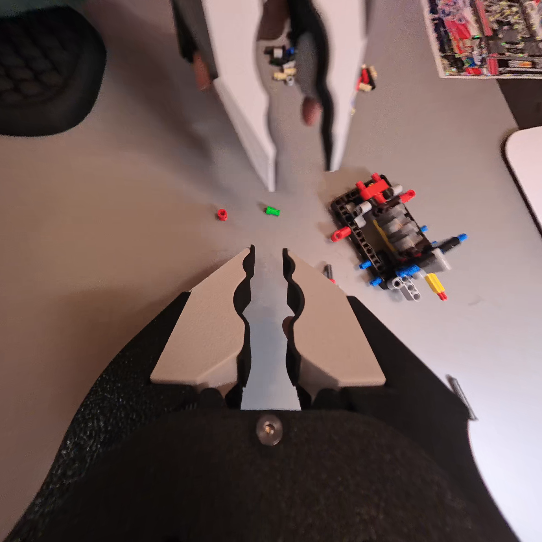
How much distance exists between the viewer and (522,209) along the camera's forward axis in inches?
8.61

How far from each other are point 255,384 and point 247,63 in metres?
0.19

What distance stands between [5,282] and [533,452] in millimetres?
419

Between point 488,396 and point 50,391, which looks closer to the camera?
point 50,391

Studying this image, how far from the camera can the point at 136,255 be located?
0.588ft

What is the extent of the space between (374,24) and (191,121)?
23.1cm

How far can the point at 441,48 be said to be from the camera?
0.25 m

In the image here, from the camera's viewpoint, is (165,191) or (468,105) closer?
(165,191)

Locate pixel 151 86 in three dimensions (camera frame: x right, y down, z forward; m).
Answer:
(-0.110, -0.170, 0.209)

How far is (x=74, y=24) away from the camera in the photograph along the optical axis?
0.638ft

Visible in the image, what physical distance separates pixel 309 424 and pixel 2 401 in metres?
0.22

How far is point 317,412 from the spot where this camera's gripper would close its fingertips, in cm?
11.1

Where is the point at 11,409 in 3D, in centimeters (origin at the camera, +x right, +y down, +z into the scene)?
(-17.3, 9.3, 15.2)

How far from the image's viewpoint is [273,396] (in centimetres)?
16.8

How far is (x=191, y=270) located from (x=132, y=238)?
5.4cm

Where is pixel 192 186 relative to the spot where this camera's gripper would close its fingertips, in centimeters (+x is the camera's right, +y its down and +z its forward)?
(-6.7, -5.8, 4.2)

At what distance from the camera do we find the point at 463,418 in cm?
17.4

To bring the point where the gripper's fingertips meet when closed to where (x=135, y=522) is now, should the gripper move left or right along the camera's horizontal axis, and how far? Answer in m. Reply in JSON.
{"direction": "left", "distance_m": 0.023}

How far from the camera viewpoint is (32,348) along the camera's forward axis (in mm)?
160

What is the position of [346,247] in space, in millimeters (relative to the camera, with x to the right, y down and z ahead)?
(65, -20, 196)

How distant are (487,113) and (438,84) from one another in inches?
2.33

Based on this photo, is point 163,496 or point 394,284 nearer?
point 163,496

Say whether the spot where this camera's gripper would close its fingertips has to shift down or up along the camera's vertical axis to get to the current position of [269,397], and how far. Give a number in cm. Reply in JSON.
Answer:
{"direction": "down", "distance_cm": 10.8}

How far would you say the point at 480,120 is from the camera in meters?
0.23

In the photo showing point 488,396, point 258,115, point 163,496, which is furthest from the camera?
point 488,396

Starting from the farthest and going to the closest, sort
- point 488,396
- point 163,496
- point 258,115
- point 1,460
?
point 488,396
point 1,460
point 258,115
point 163,496

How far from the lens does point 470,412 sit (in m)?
0.17
